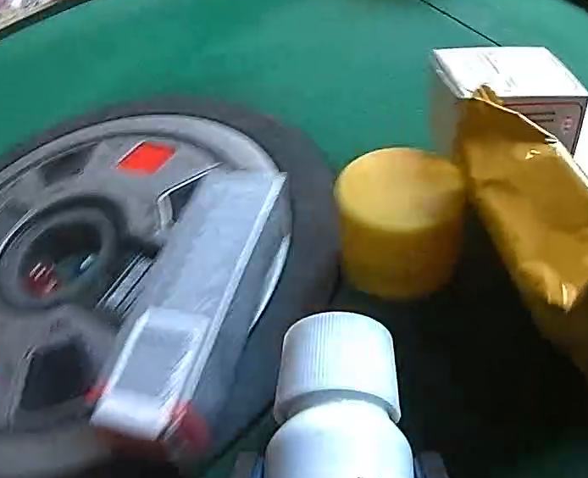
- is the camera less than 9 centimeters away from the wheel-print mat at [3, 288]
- No.
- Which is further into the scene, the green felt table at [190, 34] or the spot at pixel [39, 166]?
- The green felt table at [190, 34].
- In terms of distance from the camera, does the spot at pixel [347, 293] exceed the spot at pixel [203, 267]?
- Yes.
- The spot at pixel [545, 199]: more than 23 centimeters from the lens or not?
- No.
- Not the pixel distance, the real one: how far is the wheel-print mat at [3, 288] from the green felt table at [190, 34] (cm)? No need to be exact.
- 23 centimeters.
